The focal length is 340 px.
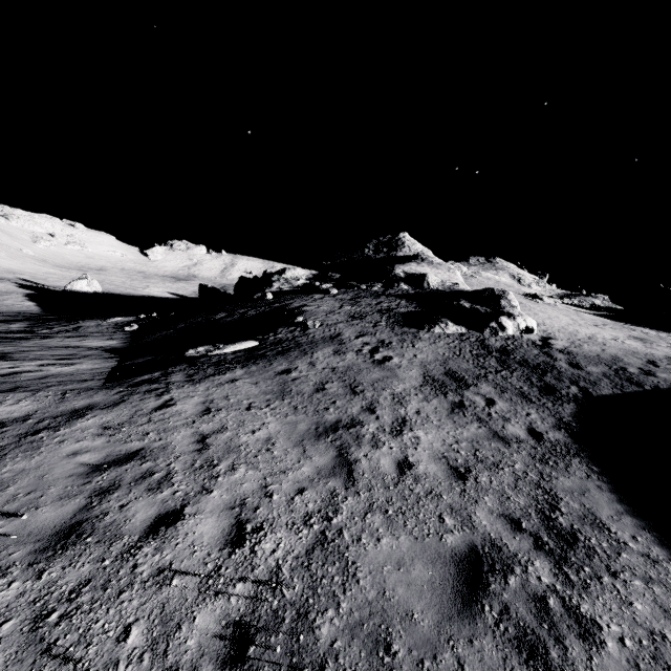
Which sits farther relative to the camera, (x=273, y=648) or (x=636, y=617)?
(x=636, y=617)

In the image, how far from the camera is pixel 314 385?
10.5 metres

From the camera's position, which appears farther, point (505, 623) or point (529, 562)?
point (529, 562)

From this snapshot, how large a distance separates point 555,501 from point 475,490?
4.34 ft

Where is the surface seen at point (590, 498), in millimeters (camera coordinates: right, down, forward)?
(4536, 2897, 5961)

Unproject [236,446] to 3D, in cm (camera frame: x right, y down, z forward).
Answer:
(-200, 223, 676)

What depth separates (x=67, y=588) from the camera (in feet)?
12.0

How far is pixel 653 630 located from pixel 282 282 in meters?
33.1

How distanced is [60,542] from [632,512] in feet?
28.2

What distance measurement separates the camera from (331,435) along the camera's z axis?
7.46 m

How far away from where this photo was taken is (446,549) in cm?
457

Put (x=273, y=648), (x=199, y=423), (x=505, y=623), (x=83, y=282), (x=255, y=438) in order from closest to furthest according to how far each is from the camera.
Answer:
(x=273, y=648) → (x=505, y=623) → (x=255, y=438) → (x=199, y=423) → (x=83, y=282)

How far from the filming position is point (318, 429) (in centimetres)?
771

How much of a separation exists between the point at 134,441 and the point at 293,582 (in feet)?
14.3

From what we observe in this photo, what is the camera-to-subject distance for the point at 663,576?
440 cm

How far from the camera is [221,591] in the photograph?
3.81 metres

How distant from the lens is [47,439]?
21.1ft

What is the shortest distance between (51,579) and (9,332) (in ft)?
71.6

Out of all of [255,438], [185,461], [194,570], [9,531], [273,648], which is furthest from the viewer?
[255,438]

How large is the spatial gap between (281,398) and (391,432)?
3232mm

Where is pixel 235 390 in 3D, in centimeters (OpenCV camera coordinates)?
(-289, 159, 968)

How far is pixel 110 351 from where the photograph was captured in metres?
15.4

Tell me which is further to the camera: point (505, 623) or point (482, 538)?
point (482, 538)
